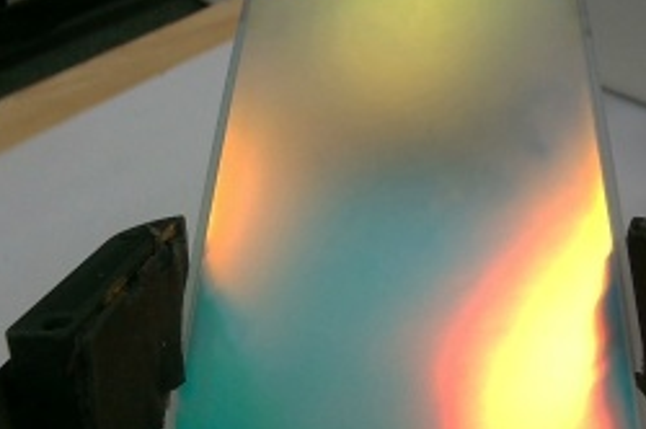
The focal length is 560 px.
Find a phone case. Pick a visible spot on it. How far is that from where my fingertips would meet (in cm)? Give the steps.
Where the fingertips would meet: at (399, 271), depth ≈ 11.4 cm
Phone case: at (409, 368), depth ≈ 8.7 cm
Ahead = object depth - fingertip depth = 8.7 - 11.4 = -2.7 cm
Right of the fingertips ≈ -0.1 cm
Down from the fingertips ≈ 1.3 cm
Total distance = √(ahead² + right² + down²) = √((-2.7)² + (-0.1)² + 1.3²) = 3.0 cm
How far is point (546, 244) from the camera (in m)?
0.093
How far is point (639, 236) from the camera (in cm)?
8.2
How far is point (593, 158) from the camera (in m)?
0.099
